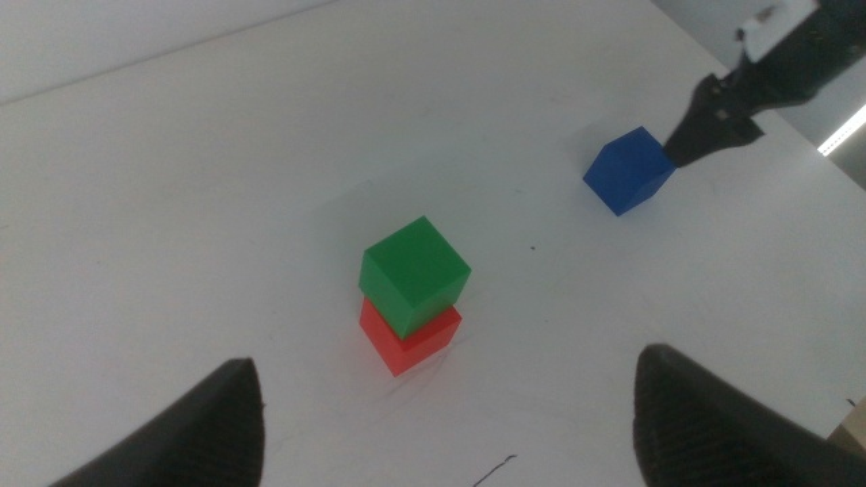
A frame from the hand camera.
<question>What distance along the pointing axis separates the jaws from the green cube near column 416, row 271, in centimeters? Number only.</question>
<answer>24.8</answer>
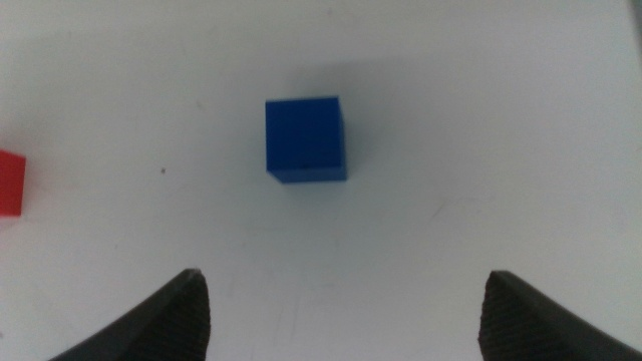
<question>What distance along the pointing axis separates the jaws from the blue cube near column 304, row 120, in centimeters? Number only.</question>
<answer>19.8</answer>
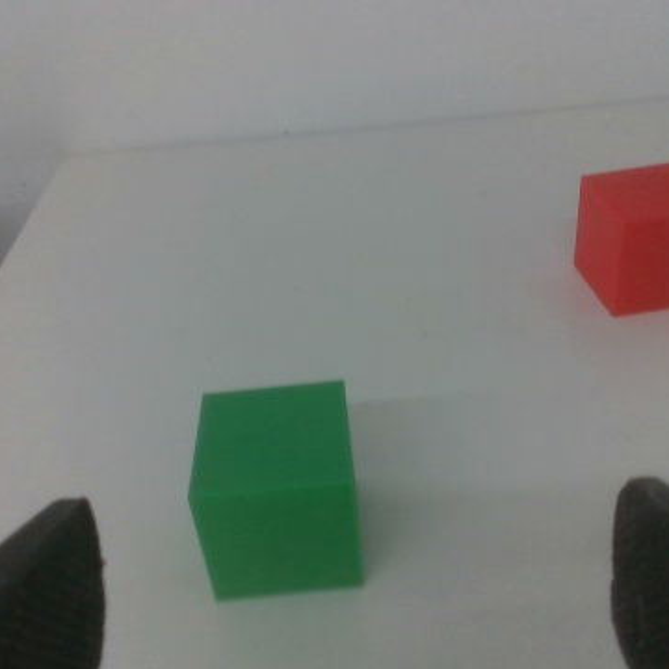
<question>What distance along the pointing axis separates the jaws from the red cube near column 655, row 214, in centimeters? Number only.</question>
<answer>26.2</answer>
